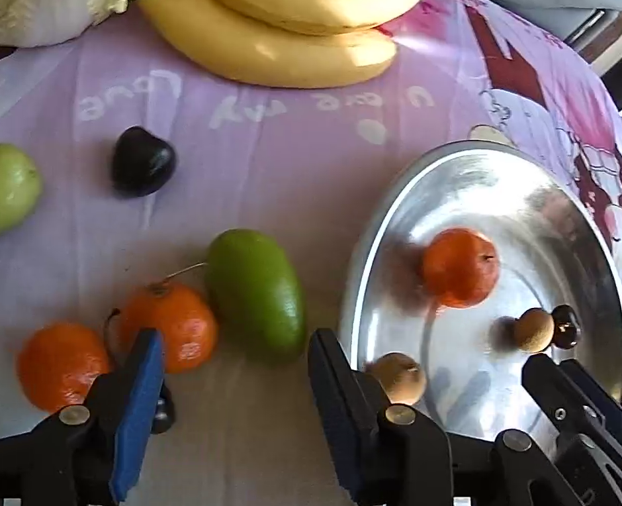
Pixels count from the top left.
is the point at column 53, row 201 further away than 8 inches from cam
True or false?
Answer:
false
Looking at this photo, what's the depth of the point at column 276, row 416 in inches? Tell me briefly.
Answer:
Depth: 6.4 inches.
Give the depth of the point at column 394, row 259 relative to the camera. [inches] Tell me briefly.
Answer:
That's 8.0 inches.
